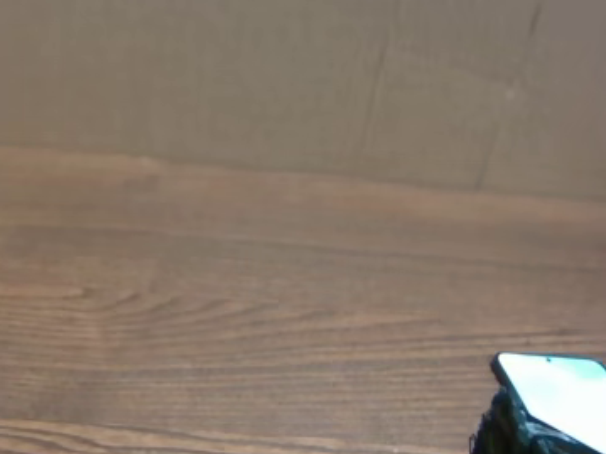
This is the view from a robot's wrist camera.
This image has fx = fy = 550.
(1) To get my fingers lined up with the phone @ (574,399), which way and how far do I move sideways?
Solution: 21.9 cm right.
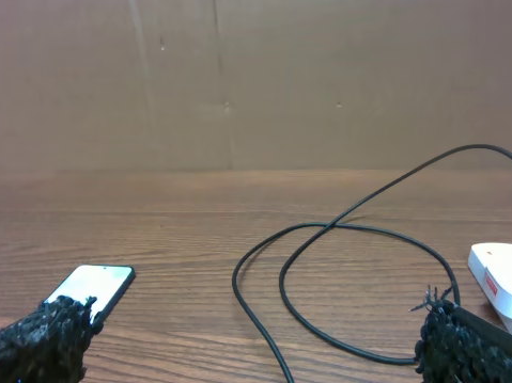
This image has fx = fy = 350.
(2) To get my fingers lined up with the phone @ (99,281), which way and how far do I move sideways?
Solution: 17.9 cm left.
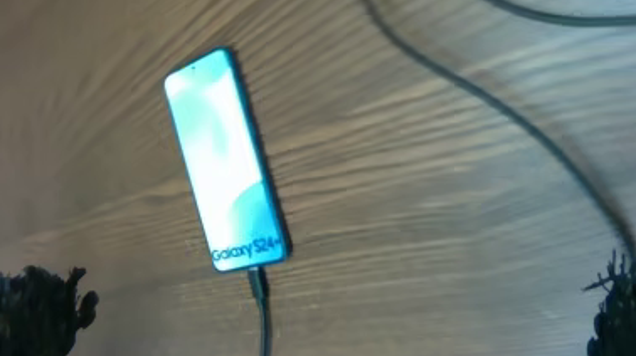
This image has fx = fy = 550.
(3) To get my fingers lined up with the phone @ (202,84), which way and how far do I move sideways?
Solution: 10.6 cm left.
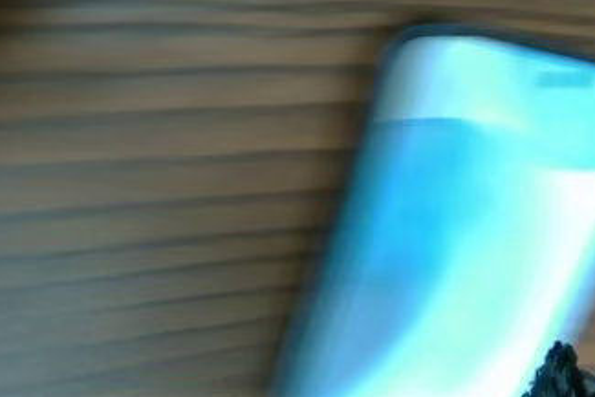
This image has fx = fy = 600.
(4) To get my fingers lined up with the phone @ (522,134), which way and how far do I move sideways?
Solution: 5.3 cm right.
